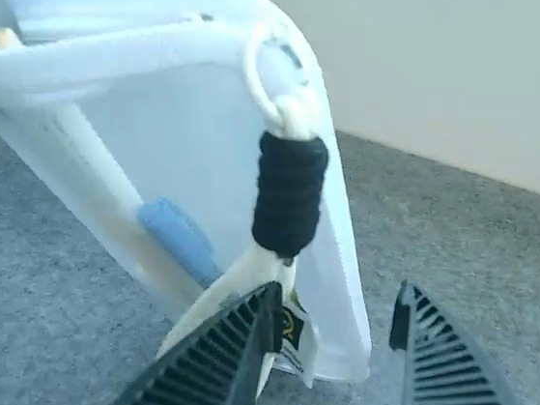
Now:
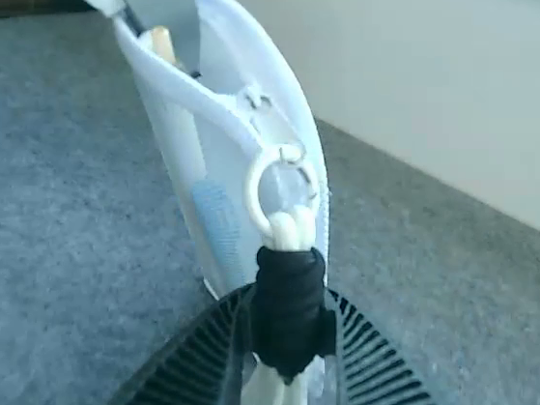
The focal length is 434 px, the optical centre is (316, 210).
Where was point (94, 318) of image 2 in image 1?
[74, 398]
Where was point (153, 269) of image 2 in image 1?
[134, 326]
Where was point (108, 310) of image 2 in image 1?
[89, 386]
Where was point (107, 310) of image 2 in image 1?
[88, 386]
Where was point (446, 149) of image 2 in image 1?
[438, 128]
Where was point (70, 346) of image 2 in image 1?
out of view
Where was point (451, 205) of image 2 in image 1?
[453, 187]
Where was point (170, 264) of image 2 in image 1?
[153, 317]
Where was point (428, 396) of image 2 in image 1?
on the gripper
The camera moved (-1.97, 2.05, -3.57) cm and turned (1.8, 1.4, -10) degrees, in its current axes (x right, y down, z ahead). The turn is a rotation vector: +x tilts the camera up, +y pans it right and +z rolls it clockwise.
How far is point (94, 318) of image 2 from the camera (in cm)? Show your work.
In image 1: (74, 398)
Lens distortion: small
With the camera's turn undone = (74, 398) rotated by (-1.8, -1.4, 10) degrees = (26, 370)
Disparity in x = 26 - 94 = -68 px
Pixels from centre = 26 - 316 = -290 px
Depth = (focal length * move right - pixels from centre * move ahead) / disparity = (434 * (-1.97) - (-290) * (-3.57)) / (-68) = (-854.98 - 1035.3) / (-68) = -1890.28 / (-68) = 27.8 cm
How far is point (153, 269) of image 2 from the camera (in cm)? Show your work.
In image 1: (134, 326)
Lens distortion: small
With the camera's turn undone = (134, 326) rotated by (-1.8, -1.4, 10) degrees = (101, 307)
Disparity in x = 101 - 153 = -52 px
Pixels from centre = 101 - 316 = -215 px
Depth = (focal length * move right - pixels from centre * move ahead) / disparity = (434 * (-1.97) - (-215) * (-3.57)) / (-52) = (-854.98 - 767.55) / (-52) = -1622.53 / (-52) = 31.2 cm
